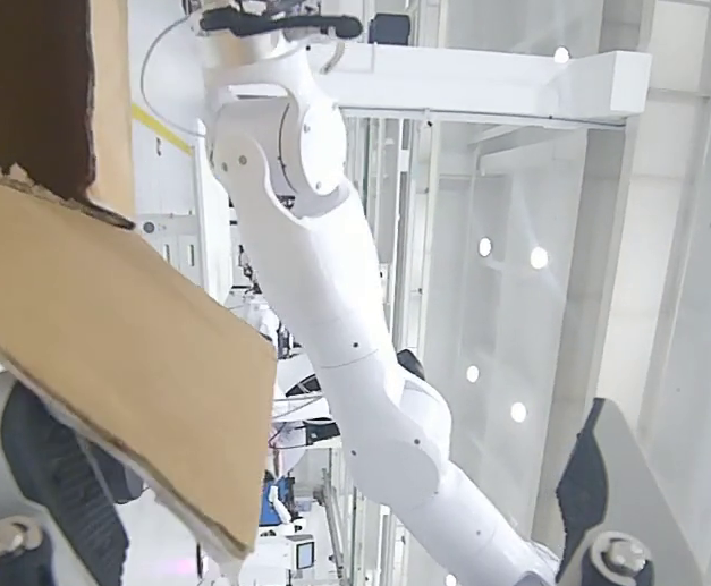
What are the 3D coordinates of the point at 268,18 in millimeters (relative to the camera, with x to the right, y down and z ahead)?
(-60, -185, 392)

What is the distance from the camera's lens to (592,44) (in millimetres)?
7304

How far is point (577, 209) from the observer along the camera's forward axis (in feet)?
27.072

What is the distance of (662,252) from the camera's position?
25.568ft

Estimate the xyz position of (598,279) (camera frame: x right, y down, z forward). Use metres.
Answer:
(3.566, -0.179, 8.252)

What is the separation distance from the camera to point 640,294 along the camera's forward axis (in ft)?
26.104

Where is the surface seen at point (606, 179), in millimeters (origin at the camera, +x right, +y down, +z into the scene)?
(3519, -1570, 8079)

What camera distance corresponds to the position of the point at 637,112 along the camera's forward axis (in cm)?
729.0

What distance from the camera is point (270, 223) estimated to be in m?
0.441

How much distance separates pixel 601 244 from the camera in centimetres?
816.4

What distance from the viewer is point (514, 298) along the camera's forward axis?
8686 mm

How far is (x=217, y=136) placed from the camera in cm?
41.6
